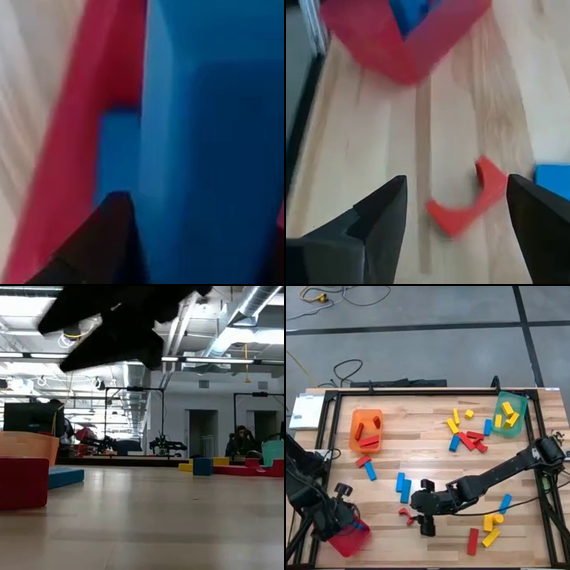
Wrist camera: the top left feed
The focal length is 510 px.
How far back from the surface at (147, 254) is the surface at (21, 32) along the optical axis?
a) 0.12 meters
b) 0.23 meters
a
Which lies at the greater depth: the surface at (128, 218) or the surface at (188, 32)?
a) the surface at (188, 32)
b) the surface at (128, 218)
b
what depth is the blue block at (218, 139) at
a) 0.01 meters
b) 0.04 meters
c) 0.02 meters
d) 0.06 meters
d
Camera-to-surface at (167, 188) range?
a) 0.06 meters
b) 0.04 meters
a
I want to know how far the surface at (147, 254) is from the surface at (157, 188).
0.01 meters
